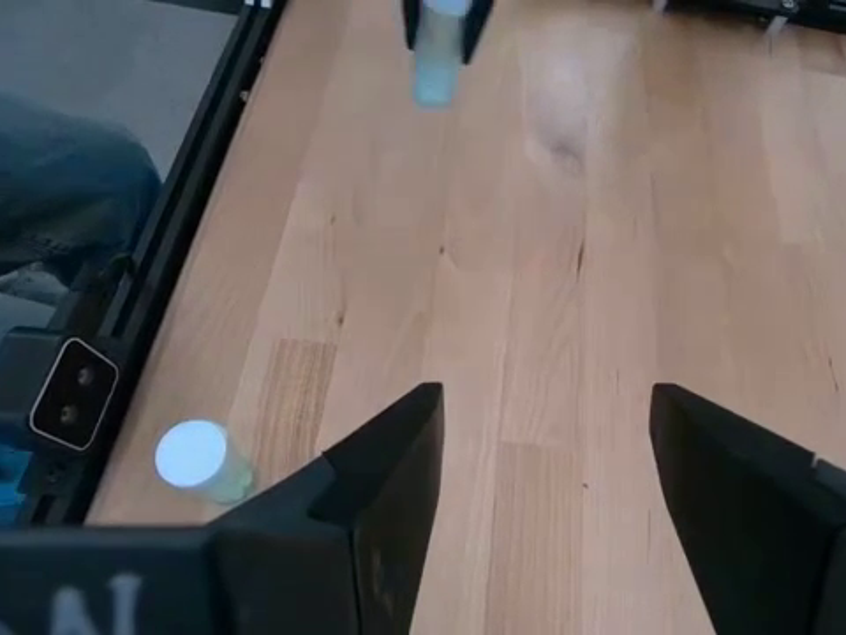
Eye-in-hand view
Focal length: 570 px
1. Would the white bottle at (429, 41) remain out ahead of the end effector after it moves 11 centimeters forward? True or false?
True.
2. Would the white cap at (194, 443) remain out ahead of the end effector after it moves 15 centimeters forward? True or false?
False.
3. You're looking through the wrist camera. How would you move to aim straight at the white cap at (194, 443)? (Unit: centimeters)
13.2 to the left, 7.5 down
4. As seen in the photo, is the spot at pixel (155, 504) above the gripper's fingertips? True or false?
False.
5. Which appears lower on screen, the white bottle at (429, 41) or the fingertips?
The fingertips.
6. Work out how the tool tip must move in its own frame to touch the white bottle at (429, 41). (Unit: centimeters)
4.3 to the left, 8.2 up, 21.3 forward
